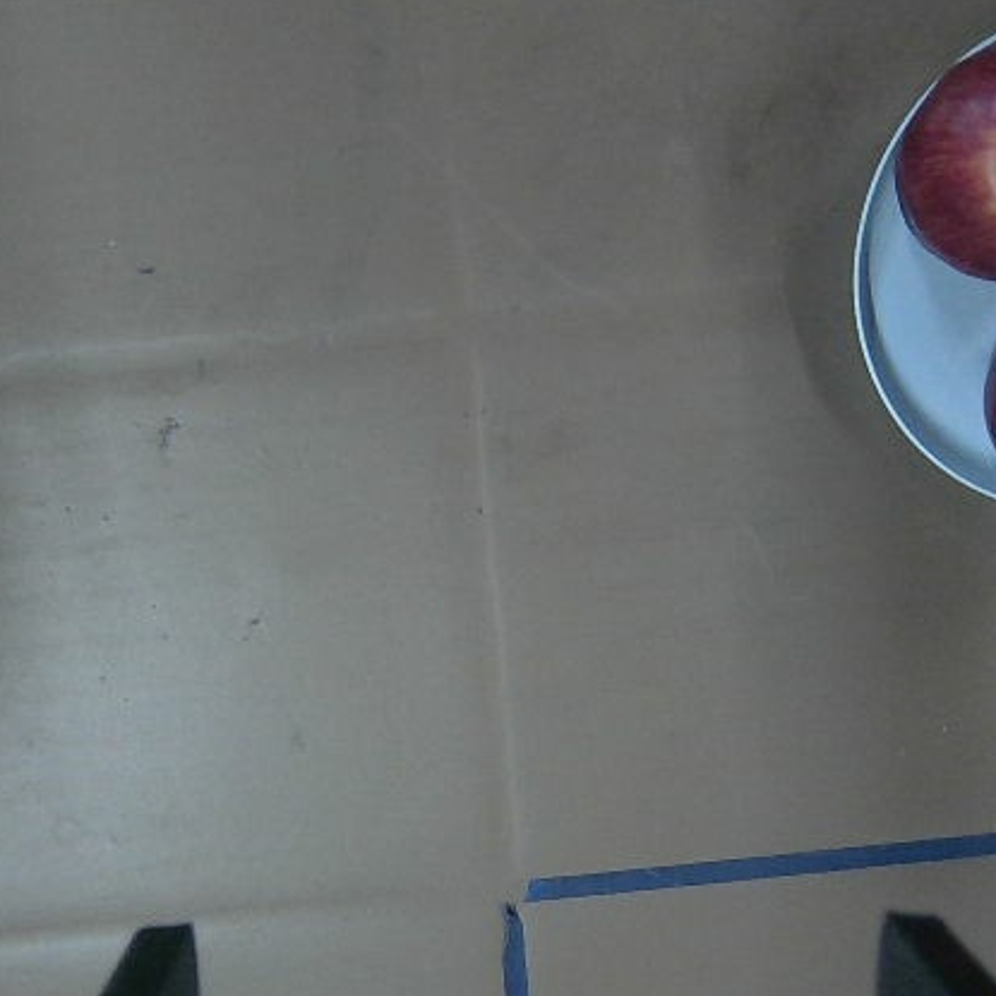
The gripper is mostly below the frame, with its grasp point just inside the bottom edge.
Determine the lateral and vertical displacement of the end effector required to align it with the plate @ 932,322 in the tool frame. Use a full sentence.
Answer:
Lining up the fingers on the plate @ 932,322 means moving them 0.171 m to the right and 0.116 m up.
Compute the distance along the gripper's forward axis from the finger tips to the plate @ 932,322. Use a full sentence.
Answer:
Projected onto the approach axis, the distance from the fingertips to the plate @ 932,322 comes to 0.282 m.
